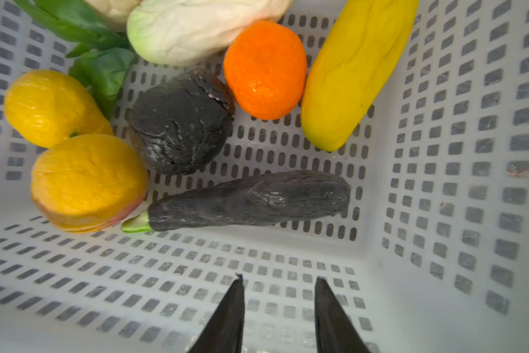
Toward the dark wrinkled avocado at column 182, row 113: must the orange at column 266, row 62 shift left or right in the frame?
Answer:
left
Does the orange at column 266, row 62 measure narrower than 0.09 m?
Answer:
yes
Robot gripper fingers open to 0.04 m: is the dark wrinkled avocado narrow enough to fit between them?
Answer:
no
